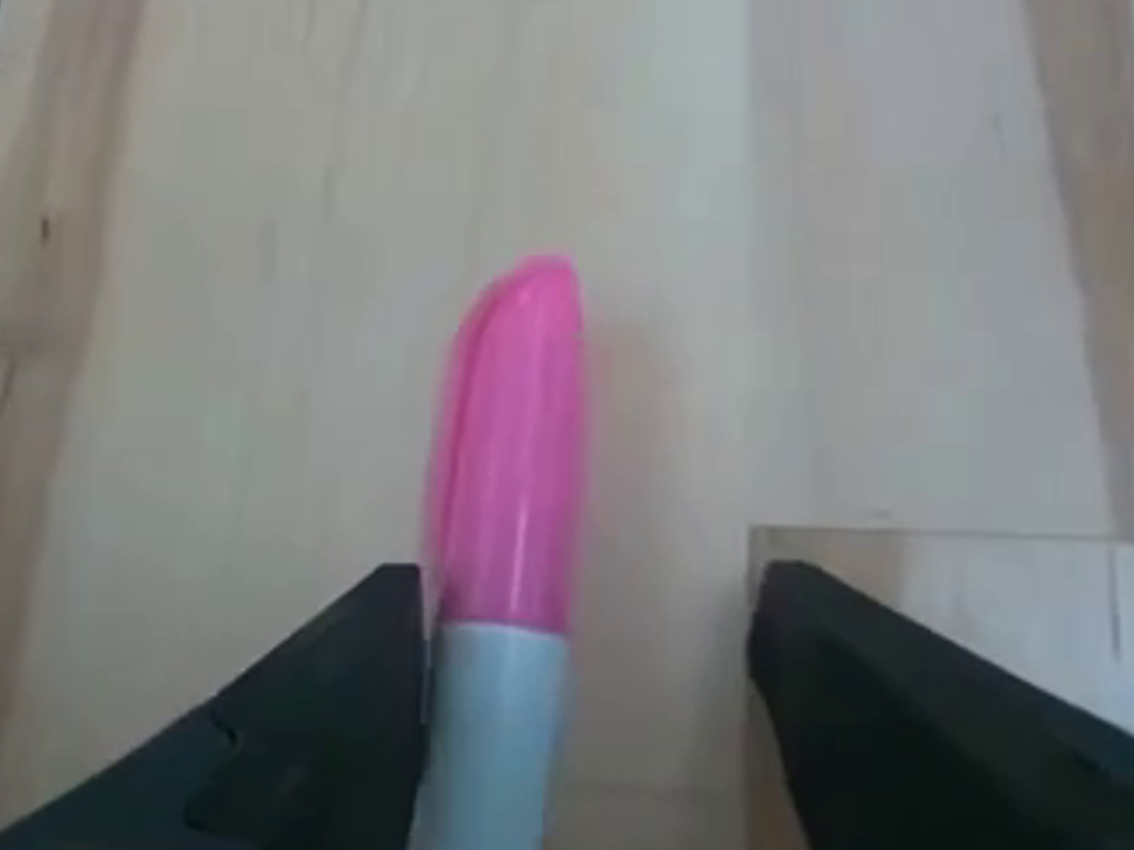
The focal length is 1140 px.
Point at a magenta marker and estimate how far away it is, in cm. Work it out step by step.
Position in the image: (512, 404)
Opposite edges: (430, 641), (566, 652)
Size in the image = √((566 − 430)² + (652 − 641)²) = 136 px
Real size ≈ 1.0 cm
Depth = focal length × real size ÷ size in the image = 1140 × 1.0 ÷ 136 = 8.4 cm
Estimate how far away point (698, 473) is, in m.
0.092
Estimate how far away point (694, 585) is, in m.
0.089
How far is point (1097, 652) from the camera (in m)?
0.088
